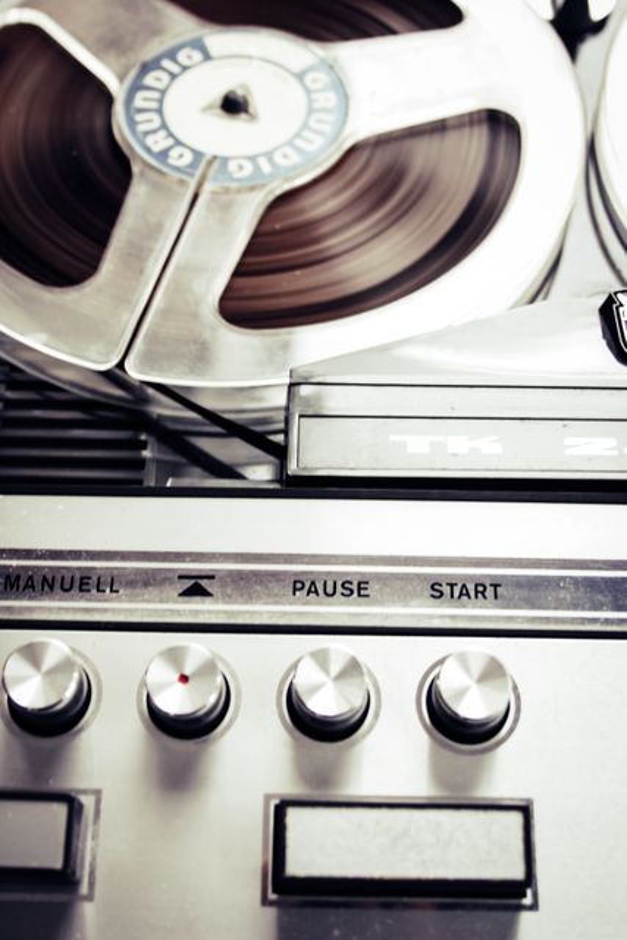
Tip to tip, the rectangular button seen at (403, 849) measures about 43 millimetres.
From the image, the width of the chrome knob seen at (470, 696) is estimated at 14 millimetres.
The breadth of the knob with red dot seen at (187, 691) is about 15 millimetres.
Out of the reel spoke seen at (198, 293) and the rectangular button seen at (403, 849), the one further from the camera is the reel spoke.
The longest measurement of the grundig logo is around 53 millimetres.
The physical width of the reel spoke seen at (198, 293) comes out to 22 millimetres.
